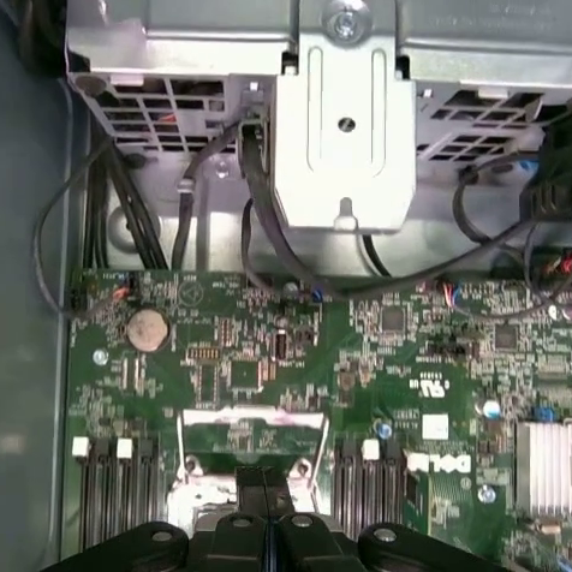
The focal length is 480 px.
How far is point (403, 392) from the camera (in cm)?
23.9
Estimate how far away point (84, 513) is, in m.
0.232
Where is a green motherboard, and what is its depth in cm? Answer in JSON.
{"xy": [411, 406], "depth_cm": 23.9}
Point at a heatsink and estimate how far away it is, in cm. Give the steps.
Location: (566, 460)
Edges: (567, 423), (567, 514)
Size in pixels = 514 - 423 = 91 px
Real size ≈ 4.4 cm
Depth = focal length * real size / size in pixels = 480 * 4.4 / 91 = 23.2 cm
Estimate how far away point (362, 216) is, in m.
0.160
